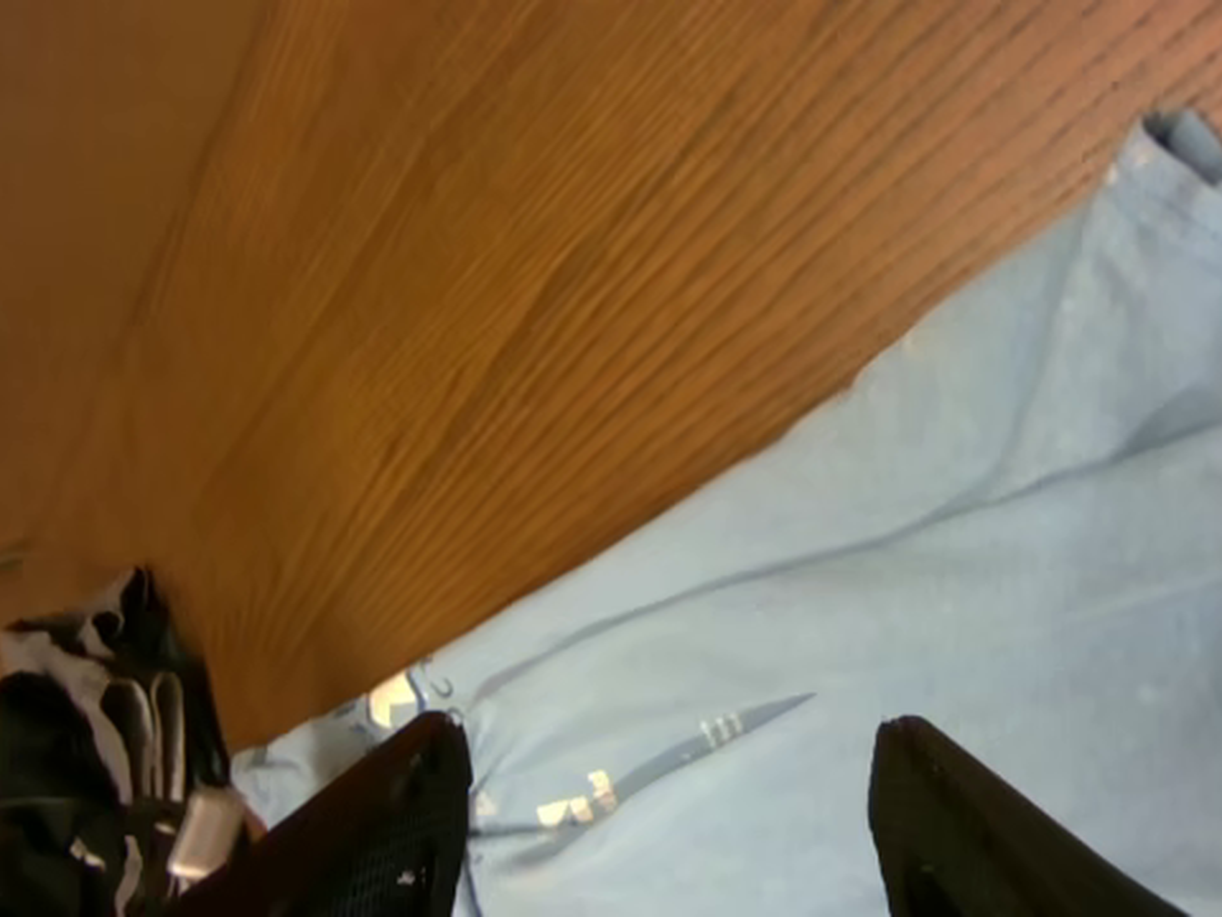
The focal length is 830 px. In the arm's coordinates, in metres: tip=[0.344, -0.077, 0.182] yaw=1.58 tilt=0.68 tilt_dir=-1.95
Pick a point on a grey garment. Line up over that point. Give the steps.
Grey garment: pixel (1164, 602)
Going straight down, the gripper lands at: (1053, 477)
Error right in the image ≈ 0.033 m
Error up in the image ≈ -0.031 m
Image right, in the arm's axes = (cos(yaw), sin(yaw)) = (cos(1.58), sin(1.58)) = (-0.009, 1.000)
Image up, in the arm's axes = (-sin(yaw), cos(yaw)) = (-1.000, -0.009)
Move = error right * image right + error up * image up = 0.033 * (-0.009, 1.000) + (-0.031) * (-1.000, -0.009) = (0.031, 0.033) m
Target = tip + move = (0.344, -0.077) + (0.031, 0.033) = (0.375, -0.044) m
Length of the move = sqrt(0.031^2 + 0.033^2) = 0.045 m
Already lined up (within 0.02 m)? 0.045 >= 0.02, so no
